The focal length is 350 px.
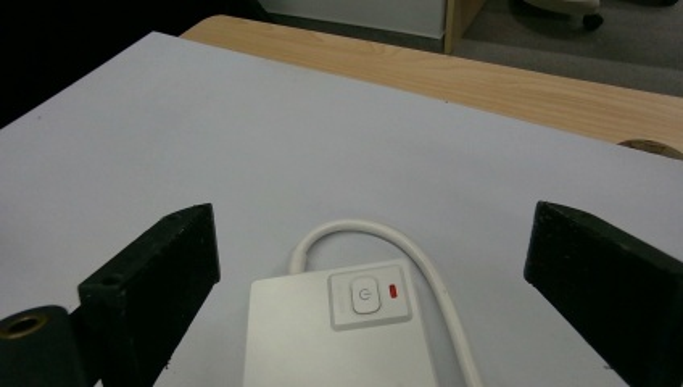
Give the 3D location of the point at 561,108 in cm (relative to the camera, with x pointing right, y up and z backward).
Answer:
(19.1, 7.3, -30.1)

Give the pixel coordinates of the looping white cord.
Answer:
[361,229]

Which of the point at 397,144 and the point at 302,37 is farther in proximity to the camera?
the point at 302,37

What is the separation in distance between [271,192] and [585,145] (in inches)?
8.88

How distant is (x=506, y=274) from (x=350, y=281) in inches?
3.53

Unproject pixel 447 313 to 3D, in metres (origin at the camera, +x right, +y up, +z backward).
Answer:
(0.054, -0.061, -0.178)

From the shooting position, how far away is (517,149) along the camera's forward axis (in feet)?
0.824

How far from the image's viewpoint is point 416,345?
0.508 ft

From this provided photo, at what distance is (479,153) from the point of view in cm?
25.2

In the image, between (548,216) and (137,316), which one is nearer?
(137,316)

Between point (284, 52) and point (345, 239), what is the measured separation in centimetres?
28.8

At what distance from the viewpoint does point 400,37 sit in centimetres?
140.6

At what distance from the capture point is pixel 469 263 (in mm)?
202

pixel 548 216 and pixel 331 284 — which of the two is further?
pixel 331 284

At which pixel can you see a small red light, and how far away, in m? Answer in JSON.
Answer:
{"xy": [393, 291], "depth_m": 0.170}

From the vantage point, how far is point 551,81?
0.325 meters

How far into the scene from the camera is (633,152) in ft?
0.771

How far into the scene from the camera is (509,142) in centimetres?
25.6
